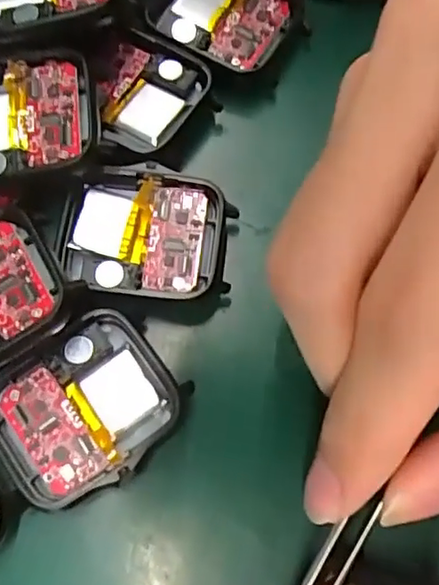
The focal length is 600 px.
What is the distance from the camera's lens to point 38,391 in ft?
0.481

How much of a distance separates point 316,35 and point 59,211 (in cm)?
11.4

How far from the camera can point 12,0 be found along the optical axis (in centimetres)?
16.5

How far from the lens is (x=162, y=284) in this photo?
0.156 meters

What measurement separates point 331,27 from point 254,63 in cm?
4.2

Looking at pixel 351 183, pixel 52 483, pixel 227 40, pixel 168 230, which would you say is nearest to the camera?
pixel 351 183

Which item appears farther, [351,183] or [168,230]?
[168,230]

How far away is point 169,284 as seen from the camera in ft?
0.512

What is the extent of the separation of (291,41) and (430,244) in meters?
0.111

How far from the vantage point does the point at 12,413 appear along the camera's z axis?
0.474ft

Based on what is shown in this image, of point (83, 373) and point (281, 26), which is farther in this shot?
point (281, 26)

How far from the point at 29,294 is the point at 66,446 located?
1.47 inches

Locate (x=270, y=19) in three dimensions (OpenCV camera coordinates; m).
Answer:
(0.016, -0.085, 0.185)

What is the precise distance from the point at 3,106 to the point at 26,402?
8.1cm

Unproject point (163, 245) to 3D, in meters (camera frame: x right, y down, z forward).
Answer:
(-0.015, -0.013, 0.160)

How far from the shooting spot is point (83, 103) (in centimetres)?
15.9

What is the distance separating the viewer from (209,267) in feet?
0.519

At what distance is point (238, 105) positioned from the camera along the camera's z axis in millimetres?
188

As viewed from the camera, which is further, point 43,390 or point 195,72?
point 195,72

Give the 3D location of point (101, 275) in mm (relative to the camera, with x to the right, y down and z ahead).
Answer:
(-31, -4, 154)

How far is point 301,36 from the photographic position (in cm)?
18.7

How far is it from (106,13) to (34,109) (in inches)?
1.29

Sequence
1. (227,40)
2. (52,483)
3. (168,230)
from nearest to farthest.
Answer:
(52,483) → (168,230) → (227,40)
